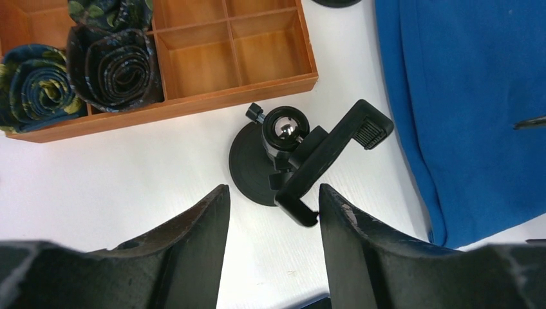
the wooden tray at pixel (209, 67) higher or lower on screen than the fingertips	higher
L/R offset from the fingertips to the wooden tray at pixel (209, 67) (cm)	left 8.4
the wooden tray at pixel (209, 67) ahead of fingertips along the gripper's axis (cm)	23.5
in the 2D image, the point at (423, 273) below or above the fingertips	below
